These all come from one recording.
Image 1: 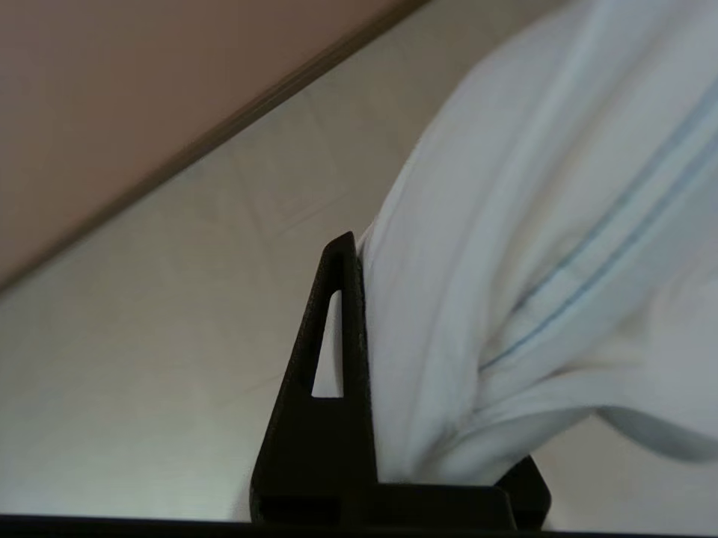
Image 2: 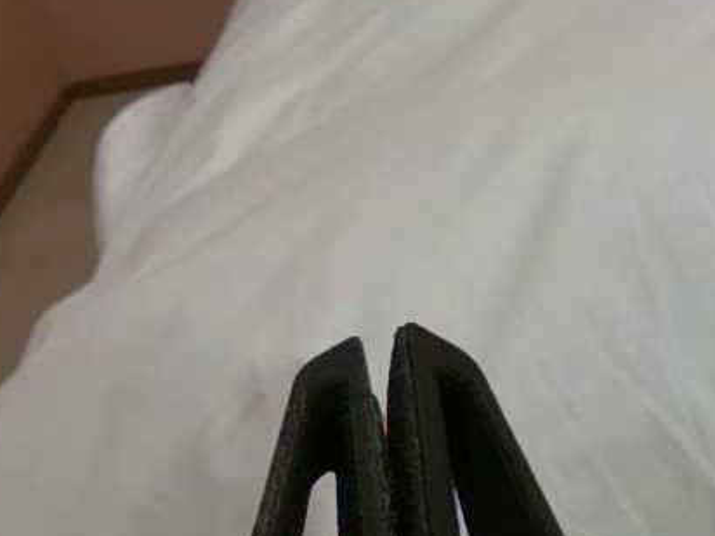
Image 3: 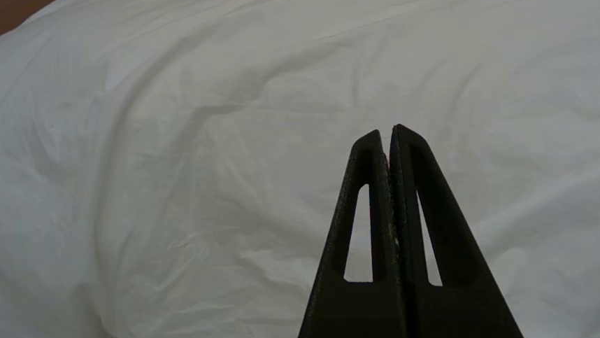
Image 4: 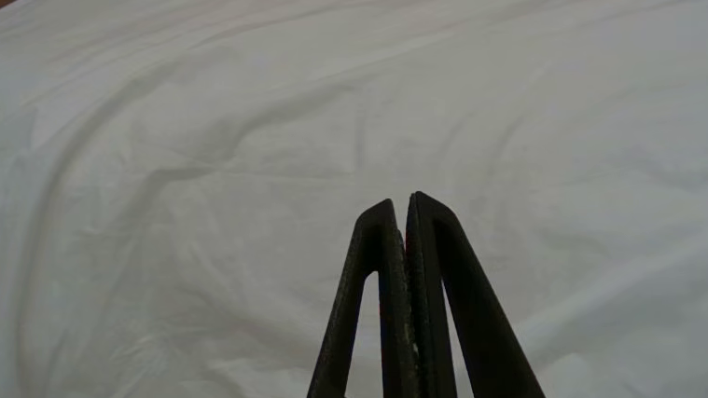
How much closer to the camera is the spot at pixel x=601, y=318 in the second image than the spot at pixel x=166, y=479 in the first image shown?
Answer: 0.397 m
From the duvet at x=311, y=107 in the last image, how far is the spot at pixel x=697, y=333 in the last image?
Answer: about 0.322 m
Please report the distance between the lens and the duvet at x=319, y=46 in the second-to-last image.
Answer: about 0.479 m
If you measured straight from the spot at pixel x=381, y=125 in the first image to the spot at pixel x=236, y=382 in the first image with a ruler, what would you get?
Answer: about 0.511 m
